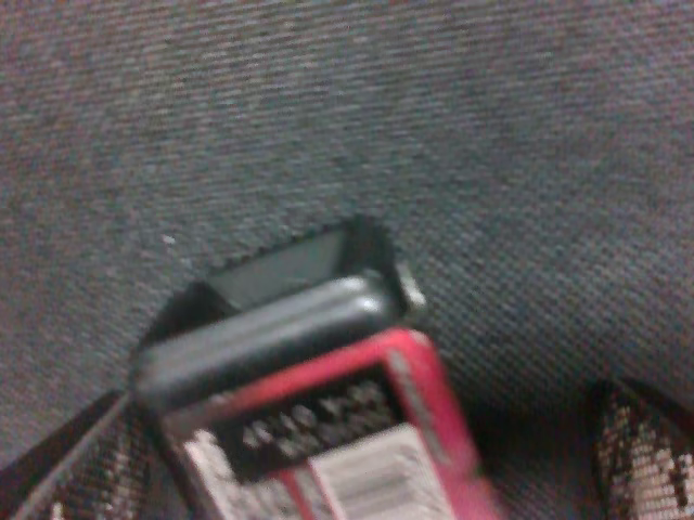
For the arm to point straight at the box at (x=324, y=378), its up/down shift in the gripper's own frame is 3 centimetres up.
